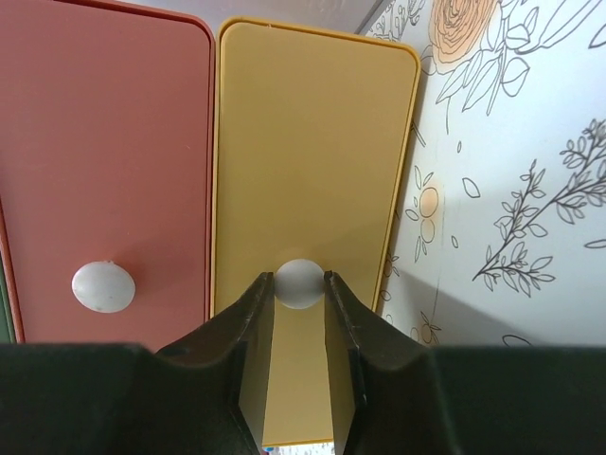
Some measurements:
- From this vantage point, how far off is the spot at [283, 112] in inches? No need to be exact.
- 5 in.
- Between the spot at [87, 43] and the spot at [323, 438], which is at greater depth?
- The spot at [323, 438].
- How far does the camera sit from the spot at [113, 66] in inches? No need to be exact.
- 5 in.
- How far does the spot at [260, 70] lie from the point of view of this shot in inches? No need to be exact.
- 5 in.
- Please tell me the depth of the spot at [386, 76] as seen from the camera. Give it in inches. No need to be exact.
- 5 in.
- How far away does the spot at [222, 222] sit from the point where this was shot in inches? No need to be exact.
- 6 in.
- Distance of the spot at [386, 76] relative to the spot at [113, 66] in inches? No need to be exact.
- 4 in.
